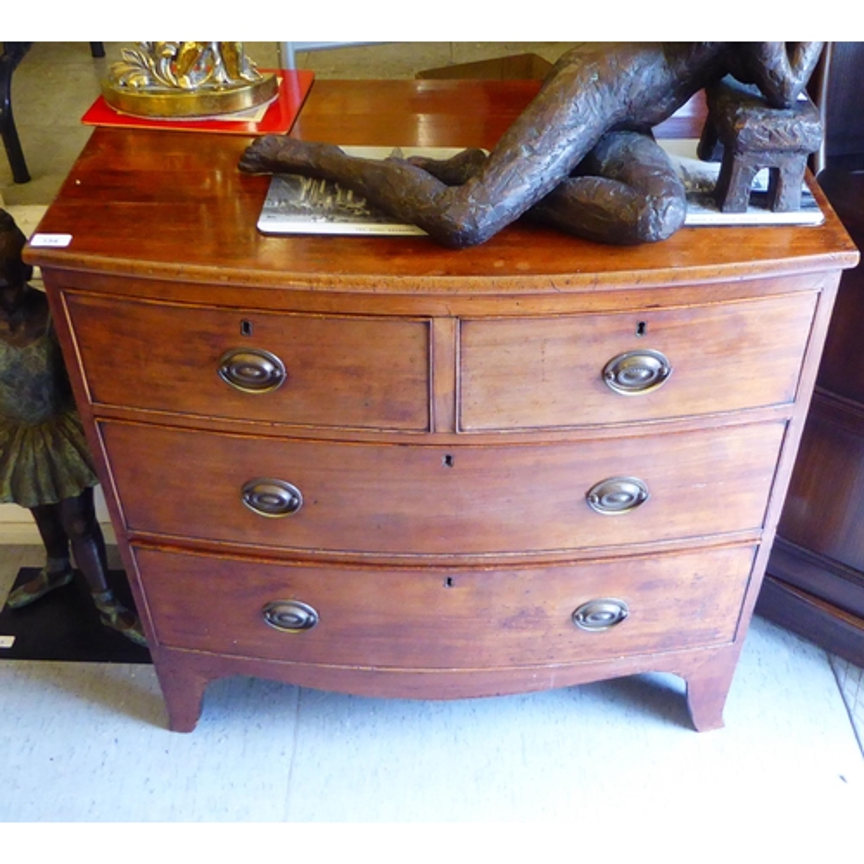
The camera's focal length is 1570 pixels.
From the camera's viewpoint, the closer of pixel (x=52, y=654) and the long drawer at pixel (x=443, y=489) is the long drawer at pixel (x=443, y=489).
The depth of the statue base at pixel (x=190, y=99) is 2.2 metres.
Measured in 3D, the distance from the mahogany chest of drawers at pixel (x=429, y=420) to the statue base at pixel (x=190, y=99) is 0.6 metres.
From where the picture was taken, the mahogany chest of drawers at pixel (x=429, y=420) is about 2.0 metres away.
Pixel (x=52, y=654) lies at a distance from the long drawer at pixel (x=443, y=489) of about 0.9 metres.
